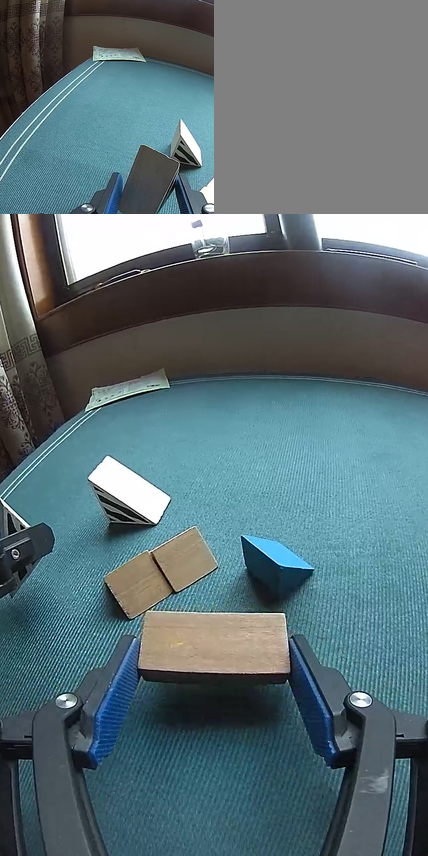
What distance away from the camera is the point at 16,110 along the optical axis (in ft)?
2.201

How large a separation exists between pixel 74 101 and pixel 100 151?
0.363ft

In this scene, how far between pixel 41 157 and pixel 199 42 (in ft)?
1.739

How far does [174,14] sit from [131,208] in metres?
0.539

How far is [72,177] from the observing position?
152 mm

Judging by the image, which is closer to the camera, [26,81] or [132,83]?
[132,83]

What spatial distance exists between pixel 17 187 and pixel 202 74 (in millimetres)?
496

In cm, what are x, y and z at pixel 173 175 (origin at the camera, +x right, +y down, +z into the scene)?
(3.9, 4.1, 8.6)

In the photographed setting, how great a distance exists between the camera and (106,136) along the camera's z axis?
0.199m

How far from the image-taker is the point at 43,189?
0.455ft

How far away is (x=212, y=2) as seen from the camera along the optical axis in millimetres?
397

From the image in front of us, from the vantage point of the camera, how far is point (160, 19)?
458mm

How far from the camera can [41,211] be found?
119 mm

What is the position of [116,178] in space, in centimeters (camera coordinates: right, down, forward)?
(0.5, 4.9, 10.5)

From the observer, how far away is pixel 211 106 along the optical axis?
268 mm

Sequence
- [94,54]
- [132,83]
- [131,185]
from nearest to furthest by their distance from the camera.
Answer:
1. [131,185]
2. [132,83]
3. [94,54]

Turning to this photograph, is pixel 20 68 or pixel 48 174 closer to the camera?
pixel 48 174

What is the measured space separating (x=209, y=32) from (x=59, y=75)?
578 mm

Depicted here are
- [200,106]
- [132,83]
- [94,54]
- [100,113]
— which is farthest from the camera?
[94,54]

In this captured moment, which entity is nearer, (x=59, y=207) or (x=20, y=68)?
(x=59, y=207)

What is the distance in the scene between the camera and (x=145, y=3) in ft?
1.481

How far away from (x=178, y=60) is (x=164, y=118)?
0.347 meters

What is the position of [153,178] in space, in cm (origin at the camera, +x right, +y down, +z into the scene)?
(2.9, 4.5, 9.3)
